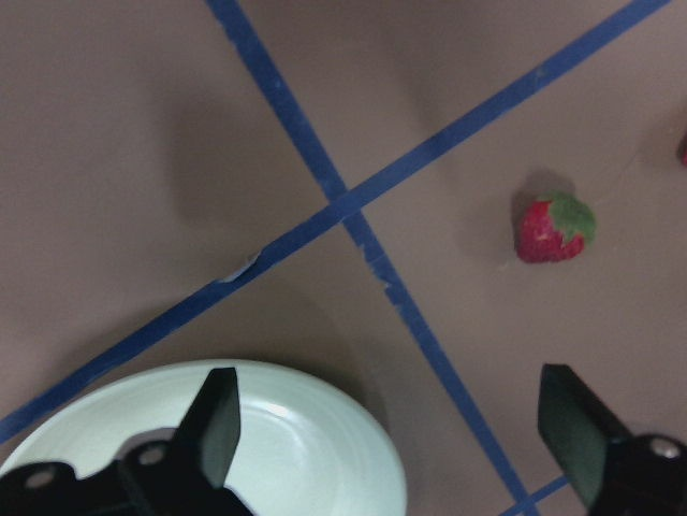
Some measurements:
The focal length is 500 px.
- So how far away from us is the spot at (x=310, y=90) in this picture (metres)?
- 0.198 meters
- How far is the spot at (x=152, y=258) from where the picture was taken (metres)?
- 0.209 meters
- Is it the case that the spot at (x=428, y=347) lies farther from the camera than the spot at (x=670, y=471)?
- yep
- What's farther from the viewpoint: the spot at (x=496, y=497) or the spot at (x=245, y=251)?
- the spot at (x=496, y=497)
